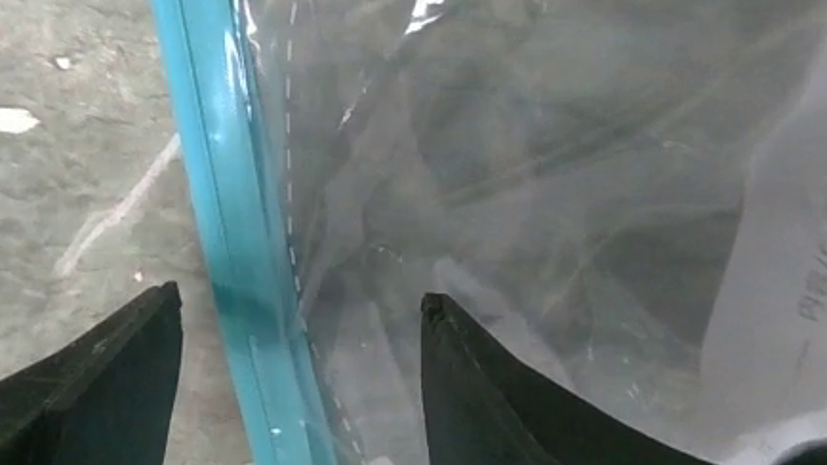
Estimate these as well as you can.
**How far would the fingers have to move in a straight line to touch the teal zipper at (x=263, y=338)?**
1.8cm

